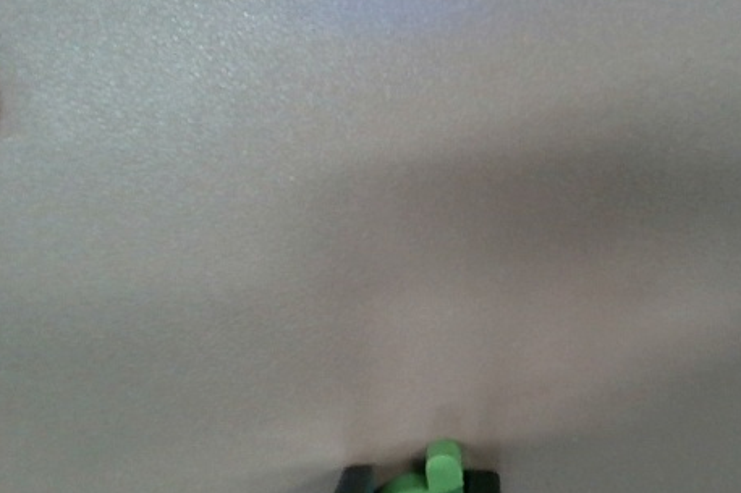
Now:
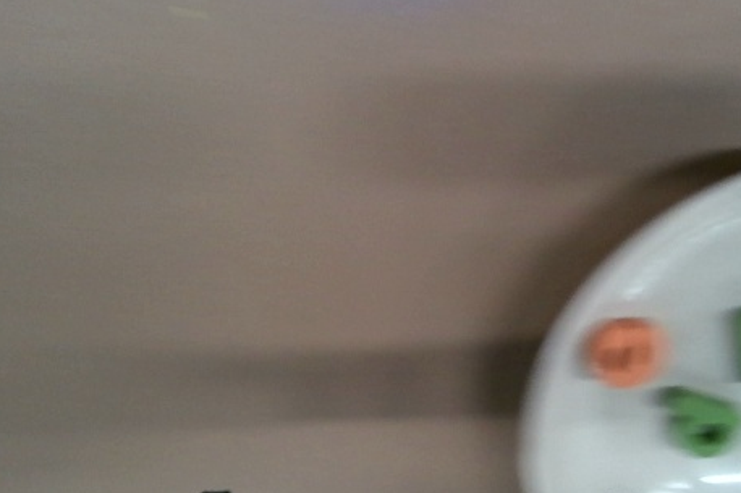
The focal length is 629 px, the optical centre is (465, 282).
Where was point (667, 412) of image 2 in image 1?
out of view
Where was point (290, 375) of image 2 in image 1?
[687, 198]
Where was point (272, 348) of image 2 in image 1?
[653, 153]
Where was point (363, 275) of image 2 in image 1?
out of view
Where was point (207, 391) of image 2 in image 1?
[556, 259]
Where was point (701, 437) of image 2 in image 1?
out of view
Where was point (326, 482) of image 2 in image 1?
out of view
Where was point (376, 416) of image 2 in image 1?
out of view
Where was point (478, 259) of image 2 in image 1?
out of view
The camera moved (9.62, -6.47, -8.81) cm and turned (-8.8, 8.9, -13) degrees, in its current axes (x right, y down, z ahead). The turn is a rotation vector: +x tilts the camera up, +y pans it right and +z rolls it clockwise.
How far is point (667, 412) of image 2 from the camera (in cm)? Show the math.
Match in image 1: out of view, so can't triangulate
Estimated depth ≈ 23.7 cm
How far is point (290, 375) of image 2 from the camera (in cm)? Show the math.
Match in image 1: (687, 198)
Lens distortion: small
Corrected for the turn = (687, 198) rotated by (8.8, -8.9, 13) degrees = (610, 145)
Shift in x = 610 - 290 = 320 px
Pixels from centre = 610 - 465 = 145 px
Depth = (focal length × move right - pixels from centre × move ahead) / shift = (629 × 9.62 - 145 × (-8.81)) / 320 = (6050.98 - (-1277.45)) / 320 = 7328.43 / 320 = 22.9 cm
